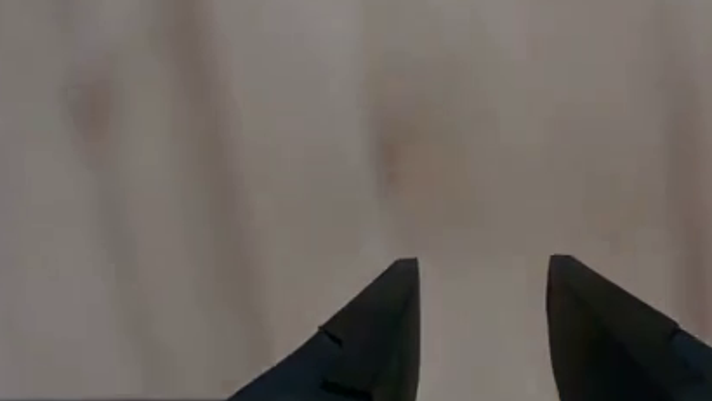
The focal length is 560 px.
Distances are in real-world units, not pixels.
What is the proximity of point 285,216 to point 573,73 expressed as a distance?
0.308 feet

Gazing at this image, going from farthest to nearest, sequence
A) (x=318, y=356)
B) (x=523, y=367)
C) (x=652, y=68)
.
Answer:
(x=523, y=367) > (x=652, y=68) > (x=318, y=356)

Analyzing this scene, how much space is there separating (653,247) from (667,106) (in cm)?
4.1

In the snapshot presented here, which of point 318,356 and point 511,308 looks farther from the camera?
point 511,308

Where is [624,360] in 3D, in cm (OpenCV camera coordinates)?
(3.3, 1.9, 6.6)

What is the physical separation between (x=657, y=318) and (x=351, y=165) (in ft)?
0.35

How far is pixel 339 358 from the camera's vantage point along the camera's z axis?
2.69 inches

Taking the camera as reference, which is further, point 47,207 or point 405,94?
point 47,207

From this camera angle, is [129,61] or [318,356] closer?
[318,356]

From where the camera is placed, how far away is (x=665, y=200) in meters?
0.15

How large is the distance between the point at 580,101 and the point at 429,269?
6.6cm

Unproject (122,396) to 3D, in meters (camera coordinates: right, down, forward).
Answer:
(-0.075, 0.064, 0.195)

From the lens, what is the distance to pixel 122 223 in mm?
185

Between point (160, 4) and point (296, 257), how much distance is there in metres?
0.09

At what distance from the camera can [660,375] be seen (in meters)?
0.06

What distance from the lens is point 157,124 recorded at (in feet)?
0.58

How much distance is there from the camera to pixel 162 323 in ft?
0.62

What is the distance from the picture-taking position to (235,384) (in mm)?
187

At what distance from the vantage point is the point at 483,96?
0.16 meters

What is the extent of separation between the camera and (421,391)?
0.18m

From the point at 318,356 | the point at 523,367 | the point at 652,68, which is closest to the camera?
the point at 318,356

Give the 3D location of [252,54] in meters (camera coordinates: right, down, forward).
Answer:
(-0.030, -0.043, 0.168)

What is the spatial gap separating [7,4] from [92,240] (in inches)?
2.95
